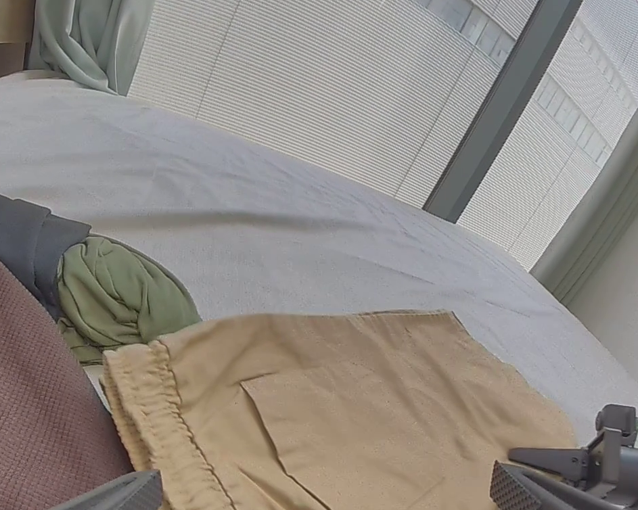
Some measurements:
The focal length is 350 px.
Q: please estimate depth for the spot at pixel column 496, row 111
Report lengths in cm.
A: 133.7 cm
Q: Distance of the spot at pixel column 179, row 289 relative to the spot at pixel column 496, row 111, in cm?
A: 150.7 cm
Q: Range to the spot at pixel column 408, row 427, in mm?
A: 252 mm
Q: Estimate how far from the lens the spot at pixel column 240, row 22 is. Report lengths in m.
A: 1.012 m
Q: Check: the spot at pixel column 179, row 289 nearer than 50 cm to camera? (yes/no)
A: yes
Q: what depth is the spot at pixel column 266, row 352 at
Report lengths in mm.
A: 237 mm
